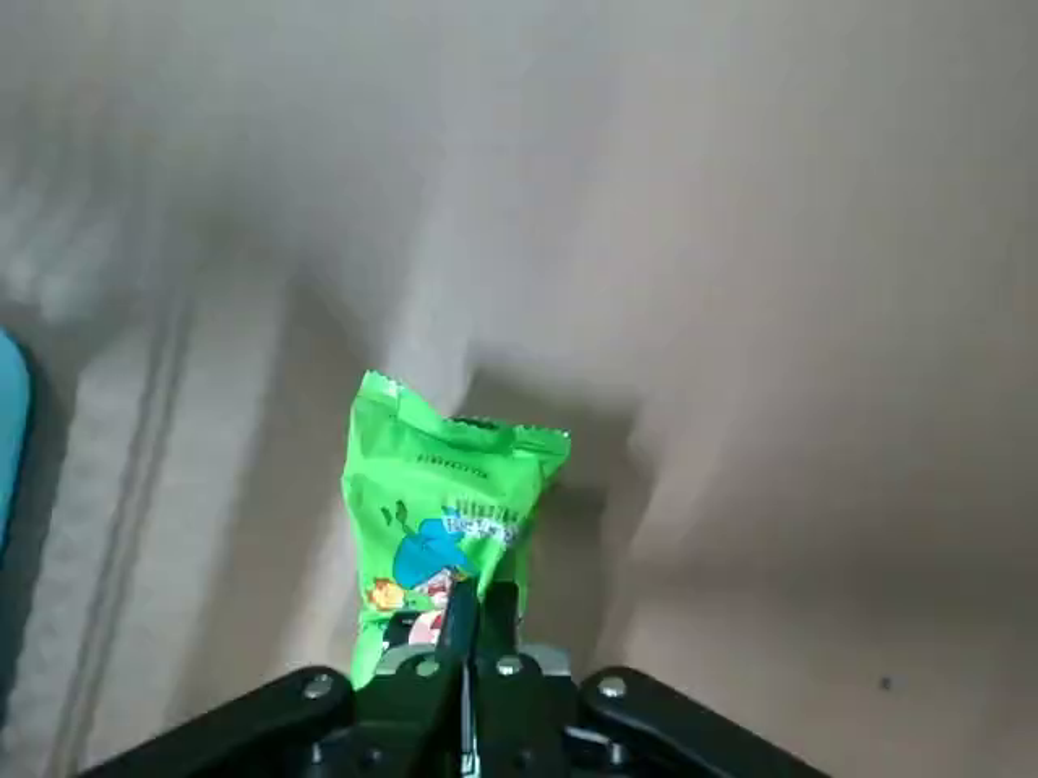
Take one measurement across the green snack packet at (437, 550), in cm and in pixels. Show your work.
Actual size ≈ 4.4 cm
Endpoints: (352, 525), (526, 577)
Size in the image = sqrt((526 - 352)^2 + (577 - 525)^2) = 182 px
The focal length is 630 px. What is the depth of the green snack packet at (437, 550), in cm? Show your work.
Distance from the camera = focal length * actual size / size in the image = 630 * 4.4 / 182 = 15.2 cm
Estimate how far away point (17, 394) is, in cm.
23.8
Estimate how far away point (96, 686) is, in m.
0.258
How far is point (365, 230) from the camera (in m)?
0.188
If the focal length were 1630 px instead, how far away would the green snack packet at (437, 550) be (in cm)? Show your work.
Distance from the camera = focal length * actual size / size in the image = 1630 * 4.4 / 182 = 39.4 cm
